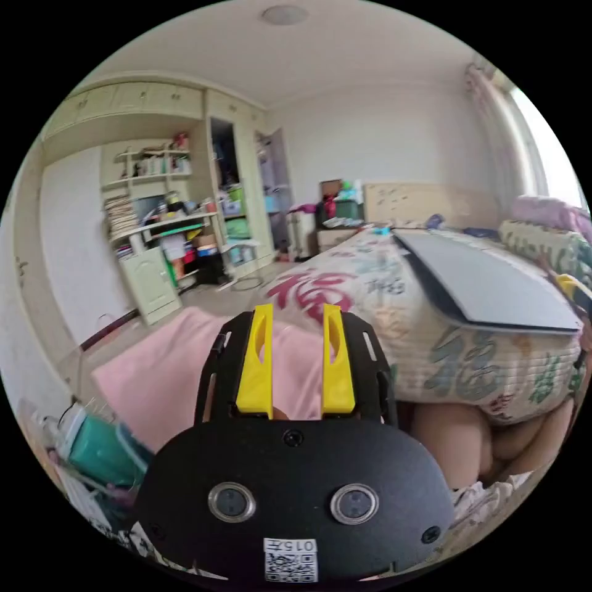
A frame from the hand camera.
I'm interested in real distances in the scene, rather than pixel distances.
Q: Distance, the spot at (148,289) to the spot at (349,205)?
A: Approx. 3.39 metres.
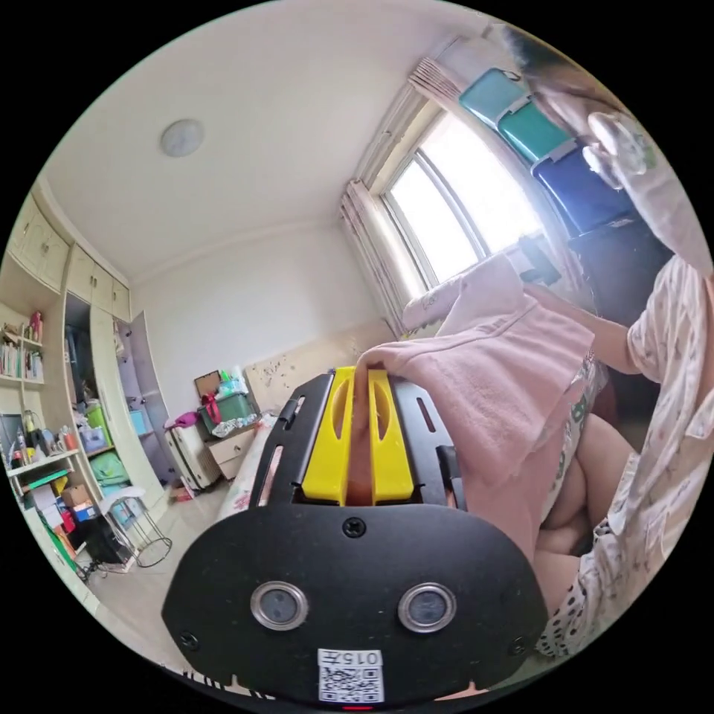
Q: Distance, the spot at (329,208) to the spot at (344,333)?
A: Approx. 2.72 metres.
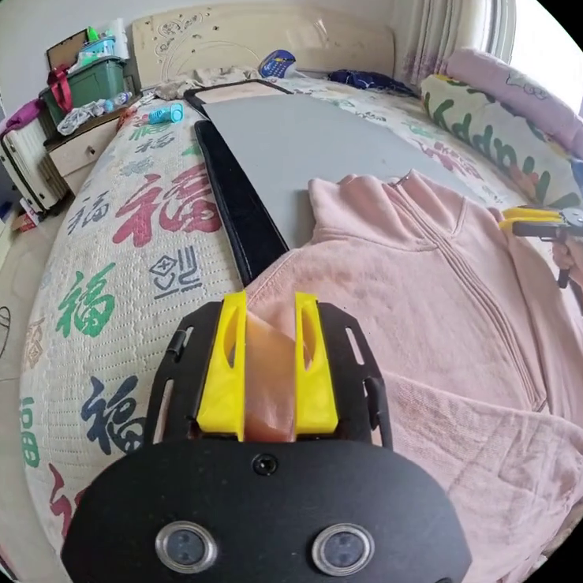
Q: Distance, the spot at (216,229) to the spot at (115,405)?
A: Approx. 0.31 metres.
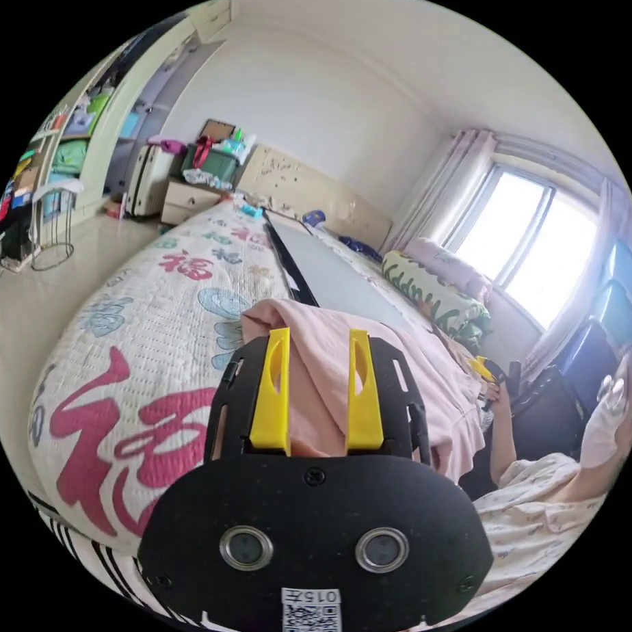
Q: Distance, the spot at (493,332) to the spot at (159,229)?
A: Approx. 4.20 metres.
